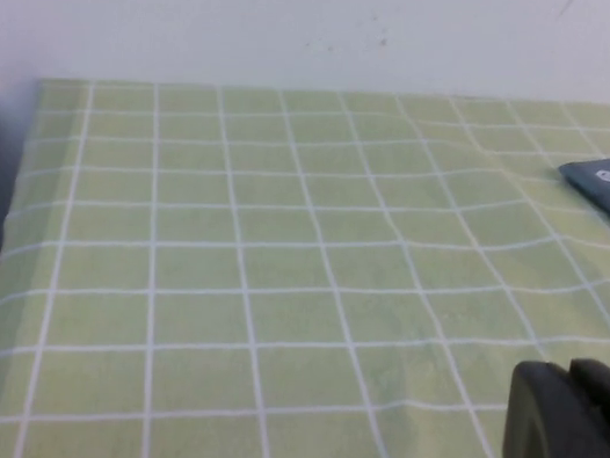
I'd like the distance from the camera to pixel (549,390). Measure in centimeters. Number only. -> 9.8
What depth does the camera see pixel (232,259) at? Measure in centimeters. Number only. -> 39.0
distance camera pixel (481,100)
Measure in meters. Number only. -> 0.622
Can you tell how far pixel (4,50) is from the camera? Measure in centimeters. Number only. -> 54.2
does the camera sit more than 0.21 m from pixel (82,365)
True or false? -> true
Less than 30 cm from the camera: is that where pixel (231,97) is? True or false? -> false
